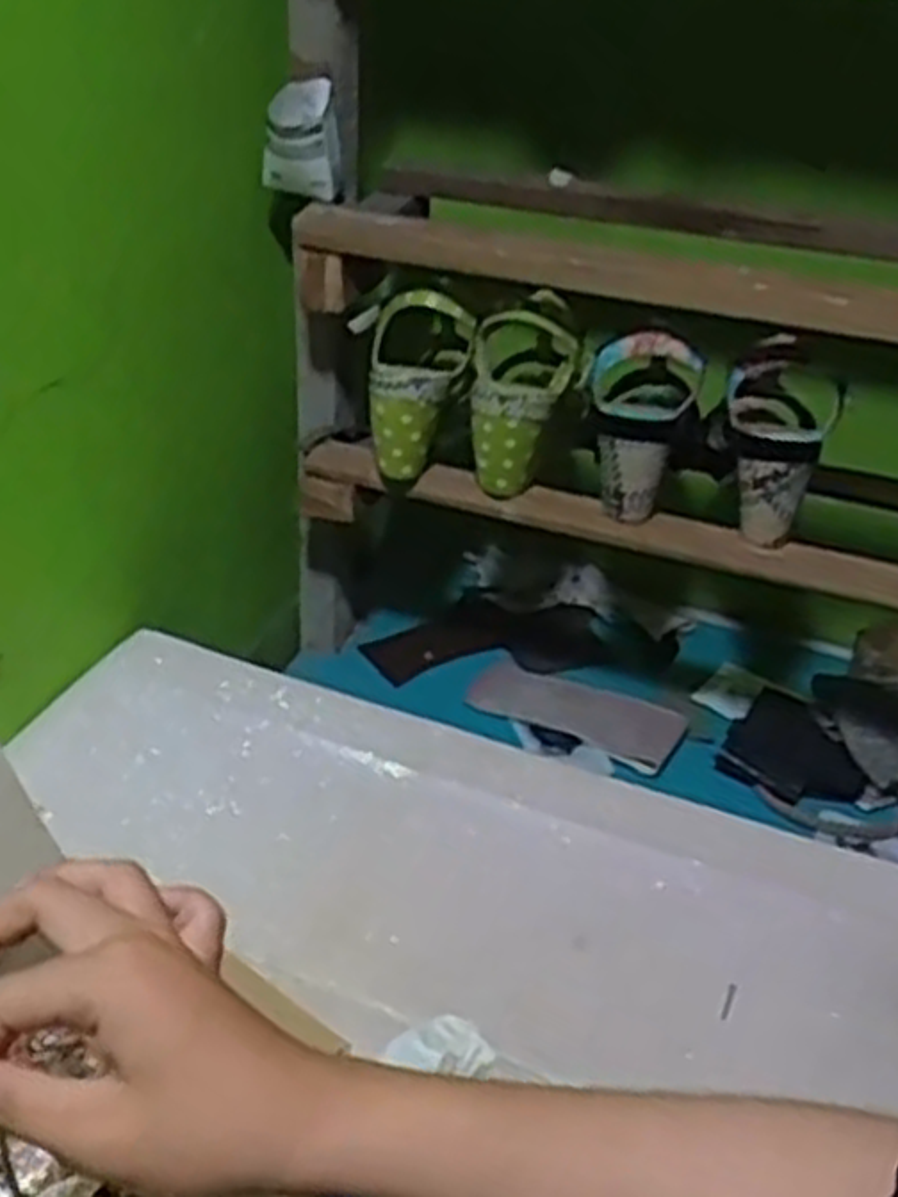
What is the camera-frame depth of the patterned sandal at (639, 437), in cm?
94.1
